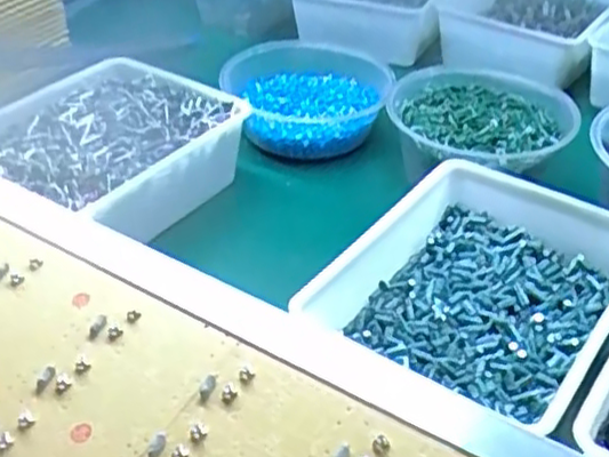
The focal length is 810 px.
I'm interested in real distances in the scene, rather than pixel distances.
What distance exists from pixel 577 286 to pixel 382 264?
0.411 feet

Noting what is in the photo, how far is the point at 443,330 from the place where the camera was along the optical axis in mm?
483

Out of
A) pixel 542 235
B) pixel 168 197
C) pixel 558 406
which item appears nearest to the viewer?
pixel 558 406

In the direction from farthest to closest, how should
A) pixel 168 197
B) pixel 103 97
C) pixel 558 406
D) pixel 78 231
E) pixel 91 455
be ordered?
pixel 103 97 → pixel 168 197 → pixel 78 231 → pixel 558 406 → pixel 91 455

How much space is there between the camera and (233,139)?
25.78 inches

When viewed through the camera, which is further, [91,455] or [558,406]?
[558,406]

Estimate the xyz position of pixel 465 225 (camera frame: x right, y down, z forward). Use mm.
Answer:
(112, -2, 564)

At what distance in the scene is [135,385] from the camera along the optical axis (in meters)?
0.363

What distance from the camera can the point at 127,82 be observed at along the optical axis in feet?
2.388

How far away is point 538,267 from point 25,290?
317 mm

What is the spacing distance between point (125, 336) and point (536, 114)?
16.60 inches

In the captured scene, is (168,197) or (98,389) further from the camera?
(168,197)

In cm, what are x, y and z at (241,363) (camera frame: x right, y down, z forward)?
(-2.8, 6.1, 36.8)

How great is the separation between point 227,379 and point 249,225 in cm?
34.1

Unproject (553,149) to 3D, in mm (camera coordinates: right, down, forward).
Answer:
(189, -60, 617)

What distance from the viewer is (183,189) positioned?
2.048ft

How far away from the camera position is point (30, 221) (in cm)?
45.0

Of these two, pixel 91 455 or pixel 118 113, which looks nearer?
pixel 91 455

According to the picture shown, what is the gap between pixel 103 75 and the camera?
70.2cm

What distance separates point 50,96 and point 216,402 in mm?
424

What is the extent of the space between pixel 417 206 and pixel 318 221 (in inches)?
7.91

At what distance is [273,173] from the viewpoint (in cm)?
69.4

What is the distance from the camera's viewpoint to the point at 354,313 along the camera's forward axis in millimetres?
494
